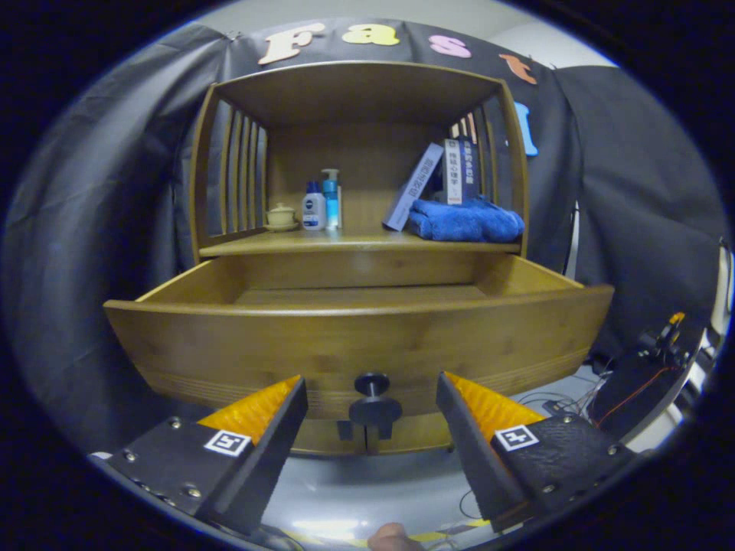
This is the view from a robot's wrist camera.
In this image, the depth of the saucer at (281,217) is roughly 57.2 cm.
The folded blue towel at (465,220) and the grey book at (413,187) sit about 21.1 cm from each other.
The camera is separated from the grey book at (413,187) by 50.4 cm.
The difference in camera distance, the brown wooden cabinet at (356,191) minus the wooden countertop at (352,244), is 30.1 cm.
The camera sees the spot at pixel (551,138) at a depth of 65.1 cm.
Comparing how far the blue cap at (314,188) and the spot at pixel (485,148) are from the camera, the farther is the blue cap at (314,188).
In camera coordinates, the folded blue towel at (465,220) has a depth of 33.9 cm.
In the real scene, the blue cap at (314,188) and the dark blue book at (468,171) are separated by 35.9 cm, point to point.
